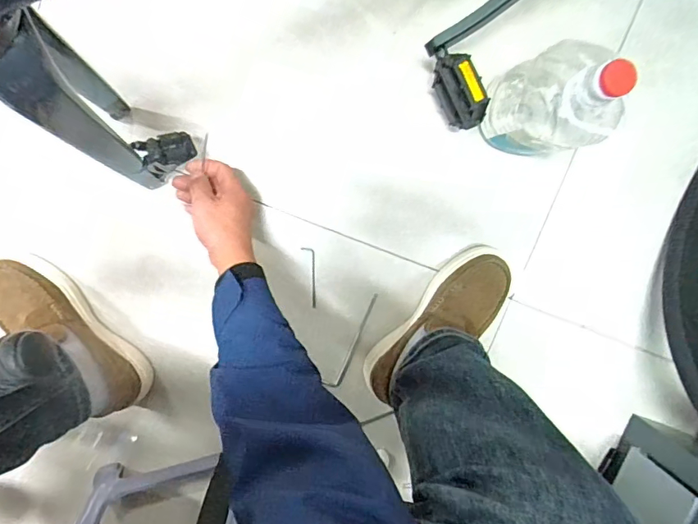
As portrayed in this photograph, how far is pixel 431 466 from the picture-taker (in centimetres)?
38.8

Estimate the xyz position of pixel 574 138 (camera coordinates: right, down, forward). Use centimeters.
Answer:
(31.0, -17.0, 67.1)

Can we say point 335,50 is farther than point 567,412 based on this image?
No

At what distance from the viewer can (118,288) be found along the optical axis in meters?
0.685

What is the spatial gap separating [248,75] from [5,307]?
0.454 metres

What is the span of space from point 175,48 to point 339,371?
0.516 m

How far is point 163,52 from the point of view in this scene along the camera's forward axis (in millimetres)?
643

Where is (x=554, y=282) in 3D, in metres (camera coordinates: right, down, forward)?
(0.403, 0.040, 0.959)

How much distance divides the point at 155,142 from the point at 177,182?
54 millimetres

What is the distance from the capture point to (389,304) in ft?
2.432

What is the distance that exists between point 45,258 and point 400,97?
0.555m

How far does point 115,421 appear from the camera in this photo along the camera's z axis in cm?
73.9

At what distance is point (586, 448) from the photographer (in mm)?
845

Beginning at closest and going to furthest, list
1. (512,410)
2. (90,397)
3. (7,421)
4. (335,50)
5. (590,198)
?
(512,410), (7,421), (90,397), (335,50), (590,198)

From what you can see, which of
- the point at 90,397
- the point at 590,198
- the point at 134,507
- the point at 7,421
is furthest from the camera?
the point at 590,198

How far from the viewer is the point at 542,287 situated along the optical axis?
3.244 ft

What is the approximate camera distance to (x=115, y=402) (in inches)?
25.47

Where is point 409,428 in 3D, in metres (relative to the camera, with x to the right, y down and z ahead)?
(0.059, 0.162, 0.471)

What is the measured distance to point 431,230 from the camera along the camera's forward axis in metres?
0.725

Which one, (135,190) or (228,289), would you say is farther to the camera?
(135,190)

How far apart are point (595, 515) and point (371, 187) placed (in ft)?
1.748

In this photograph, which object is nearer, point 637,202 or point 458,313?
point 458,313

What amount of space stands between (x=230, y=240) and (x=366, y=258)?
0.802 ft
